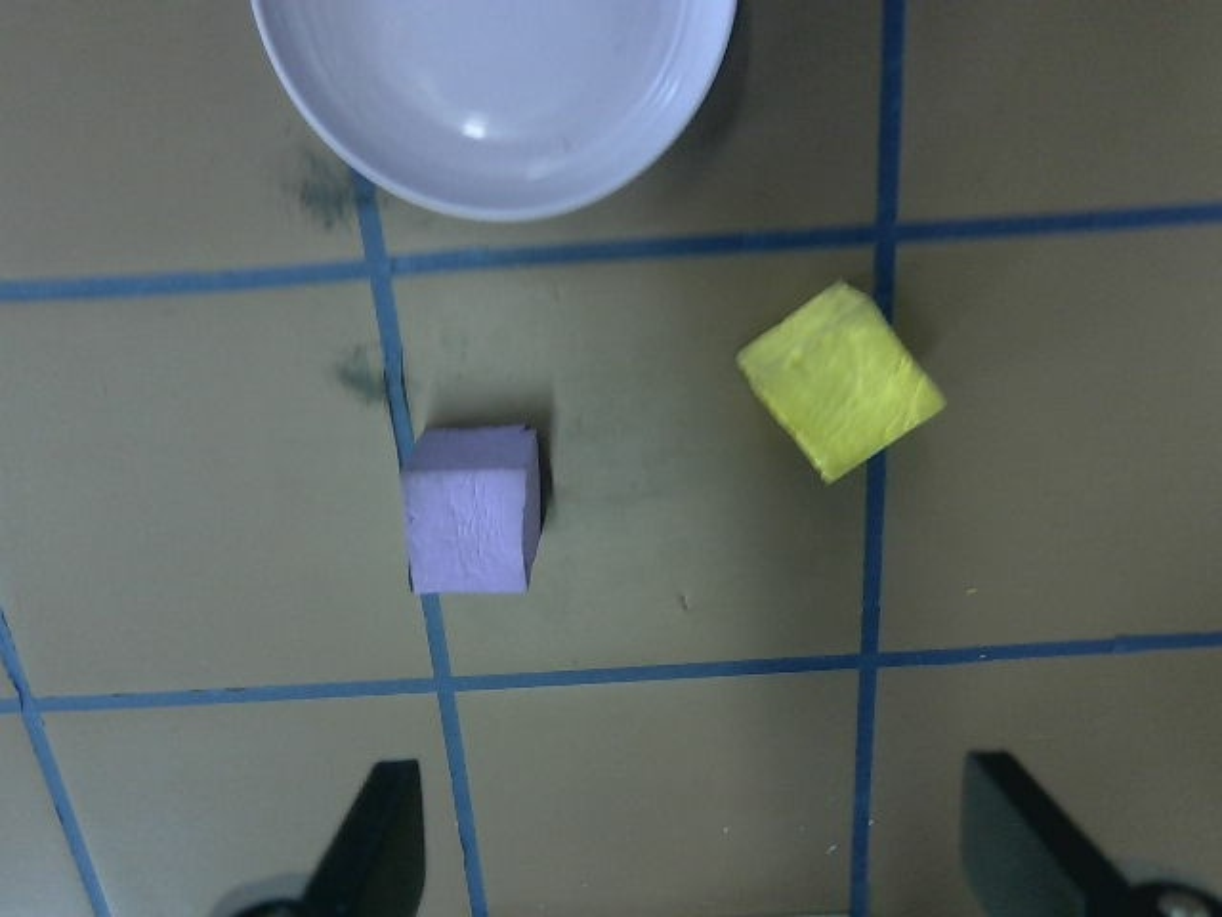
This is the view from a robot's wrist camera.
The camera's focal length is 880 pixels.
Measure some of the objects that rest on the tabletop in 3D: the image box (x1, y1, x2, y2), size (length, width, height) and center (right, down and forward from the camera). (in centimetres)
yellow cube: [737, 283, 945, 483], [6.4, 6.1, 6.0], [10.1, -3.9, 40.5] cm
purple cube: [401, 426, 540, 594], [6.2, 5.9, 6.0], [-6.2, 2.1, 42.8] cm

